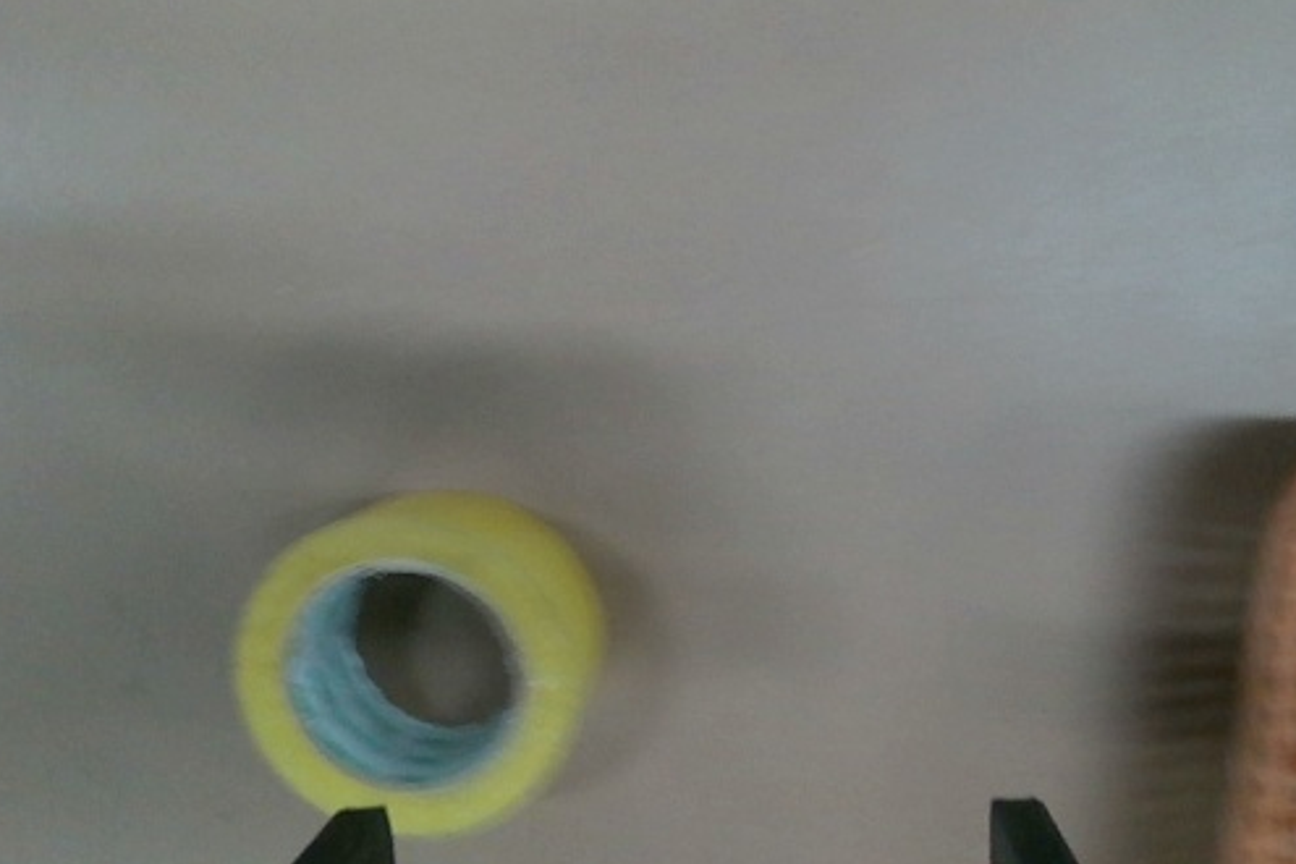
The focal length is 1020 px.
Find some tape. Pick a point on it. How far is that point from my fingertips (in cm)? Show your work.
Where the fingertips would meet: at (693, 820), depth ≈ 16.4 cm
Tape: at (344, 747), depth ≈ 33.0 cm
Ahead = object depth − fingertip depth = 33.0 − 16.4 = 16.6 cm
Right of the fingertips ≈ -12.5 cm
Down from the fingertips ≈ 3.7 cm
Distance = √(ahead² + right² + down²) = √(16.6² + (-12.5)² + 3.7²) = 21.1 cm
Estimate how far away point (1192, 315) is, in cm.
34.0
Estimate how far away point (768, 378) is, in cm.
34.9
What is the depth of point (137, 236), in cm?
34.9
